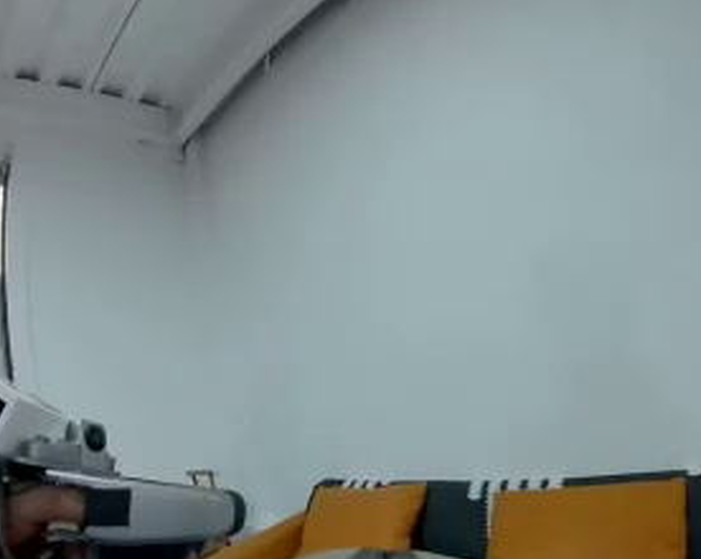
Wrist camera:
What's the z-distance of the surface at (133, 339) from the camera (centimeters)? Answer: roughly 188.7 centimeters
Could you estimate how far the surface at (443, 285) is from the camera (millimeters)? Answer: roughly 1309 millimeters
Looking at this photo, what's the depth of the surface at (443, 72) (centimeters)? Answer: roughly 144.2 centimeters
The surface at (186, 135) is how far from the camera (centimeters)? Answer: roughly 246.2 centimeters
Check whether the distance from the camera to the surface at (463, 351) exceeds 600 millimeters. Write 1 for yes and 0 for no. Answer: 1
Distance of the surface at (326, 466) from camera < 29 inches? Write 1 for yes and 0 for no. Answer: 0
